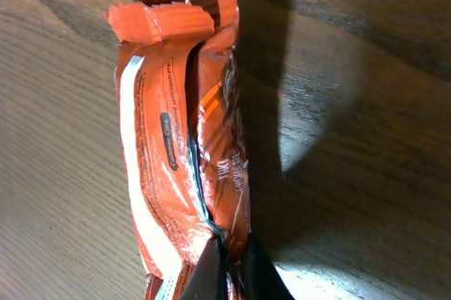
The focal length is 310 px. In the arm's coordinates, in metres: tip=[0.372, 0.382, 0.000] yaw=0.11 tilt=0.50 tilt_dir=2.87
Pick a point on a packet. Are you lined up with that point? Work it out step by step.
Packet: pixel (176, 28)
Spot straight below the gripper: (239, 246)
Gap right in the image ≈ -0.012 m
Gap up in the image ≈ 0.068 m
Image right, in the arm's axes = (cos(yaw), sin(yaw)) = (cos(0.11), sin(0.11)) = (0.994, 0.110)
Image up, in the arm's axes = (-sin(yaw), cos(yaw)) = (-0.110, 0.994)
Move = gap right × image right + gap up × image up = -0.012 × (0.994, 0.110) + 0.068 × (-0.110, 0.994) = (-0.019, 0.066) m
New position = tip + move = (0.372, 0.382) + (-0.019, 0.066) = (0.353, 0.448) m
Length of the move = √((-0.019)² + 0.066²) = 0.069 m
Lined up (within 0.02 m)? 0.069 ≥ 0.02, so no
